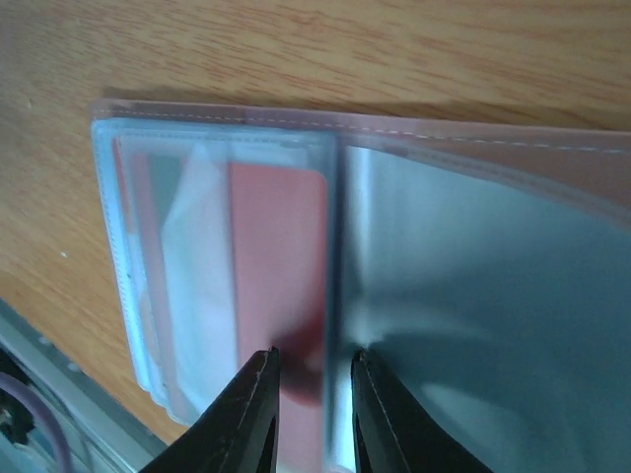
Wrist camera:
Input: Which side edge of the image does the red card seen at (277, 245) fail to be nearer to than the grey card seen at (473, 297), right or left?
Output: right
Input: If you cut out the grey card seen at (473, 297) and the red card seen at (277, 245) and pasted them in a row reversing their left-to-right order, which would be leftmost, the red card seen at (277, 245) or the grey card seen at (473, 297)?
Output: the grey card
